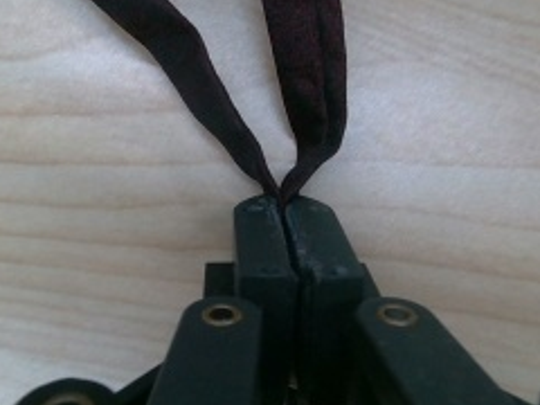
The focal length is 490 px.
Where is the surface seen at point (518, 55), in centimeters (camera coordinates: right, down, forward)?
(5.4, -3.2, 11.1)

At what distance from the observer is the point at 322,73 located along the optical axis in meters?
0.108

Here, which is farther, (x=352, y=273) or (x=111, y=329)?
(x=111, y=329)

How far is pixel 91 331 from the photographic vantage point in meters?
0.109

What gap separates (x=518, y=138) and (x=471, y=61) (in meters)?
0.020

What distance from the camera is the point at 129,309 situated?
0.358ft

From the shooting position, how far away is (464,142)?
0.111m

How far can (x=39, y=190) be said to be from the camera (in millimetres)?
107

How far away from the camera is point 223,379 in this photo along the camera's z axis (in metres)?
0.060

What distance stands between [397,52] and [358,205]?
0.113ft

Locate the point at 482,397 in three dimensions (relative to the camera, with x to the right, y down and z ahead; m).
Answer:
(0.025, 0.023, 0.058)

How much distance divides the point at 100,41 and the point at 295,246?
6.5 cm

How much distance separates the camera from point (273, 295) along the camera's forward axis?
77mm

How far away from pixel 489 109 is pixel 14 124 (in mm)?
106

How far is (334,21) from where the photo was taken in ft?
0.353

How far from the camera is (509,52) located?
111mm

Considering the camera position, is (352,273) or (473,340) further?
(473,340)

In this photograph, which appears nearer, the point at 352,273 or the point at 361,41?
the point at 352,273

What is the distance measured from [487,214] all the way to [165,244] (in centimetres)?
7.2

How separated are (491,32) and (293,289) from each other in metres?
0.076

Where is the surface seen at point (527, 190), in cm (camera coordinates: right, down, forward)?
(5.7, -0.3, 11.2)
